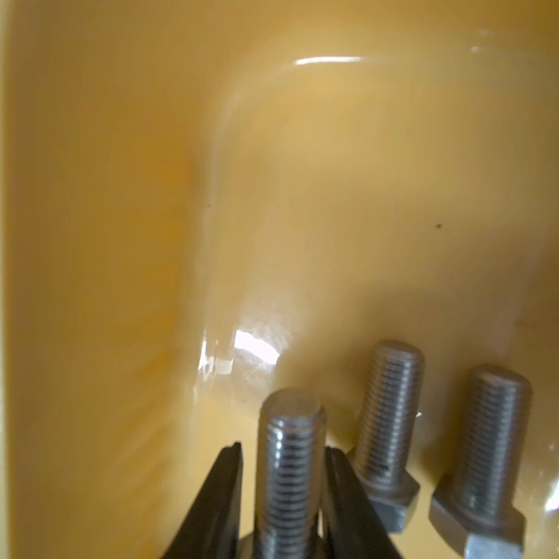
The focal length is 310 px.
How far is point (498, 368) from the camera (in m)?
0.097
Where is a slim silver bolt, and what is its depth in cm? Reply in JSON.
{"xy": [291, 420], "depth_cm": 6.7}
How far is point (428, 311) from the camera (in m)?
0.102
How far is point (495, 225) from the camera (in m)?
0.093
